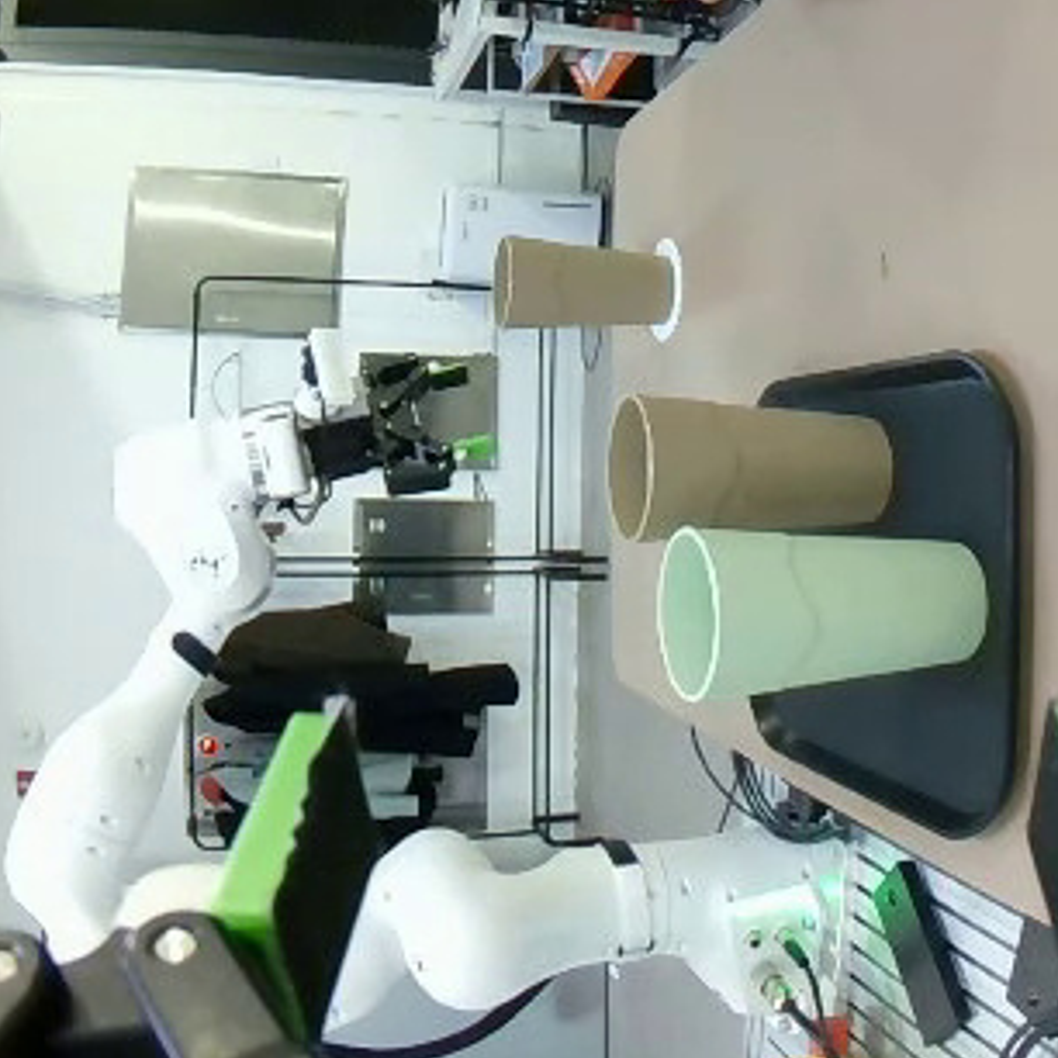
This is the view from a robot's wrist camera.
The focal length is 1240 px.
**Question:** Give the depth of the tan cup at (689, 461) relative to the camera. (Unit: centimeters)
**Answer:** 68.3 centimeters

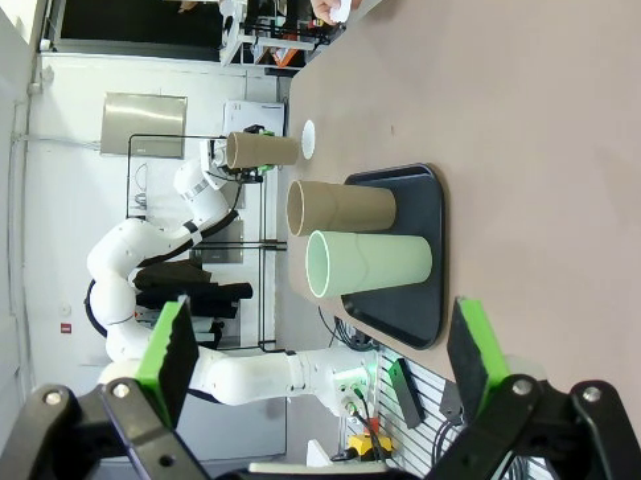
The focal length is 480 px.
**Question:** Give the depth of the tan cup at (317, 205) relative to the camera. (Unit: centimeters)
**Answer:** 68.2 centimeters

